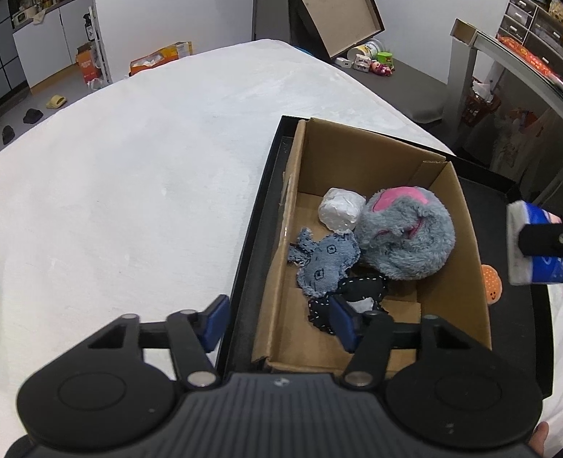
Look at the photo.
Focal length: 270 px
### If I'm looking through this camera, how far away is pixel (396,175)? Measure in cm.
24.8

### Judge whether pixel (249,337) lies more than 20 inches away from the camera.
No

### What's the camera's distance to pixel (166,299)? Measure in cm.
22.3

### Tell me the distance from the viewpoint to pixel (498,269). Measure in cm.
27.0

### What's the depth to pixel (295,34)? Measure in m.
0.604

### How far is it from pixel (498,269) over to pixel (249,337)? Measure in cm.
32.6

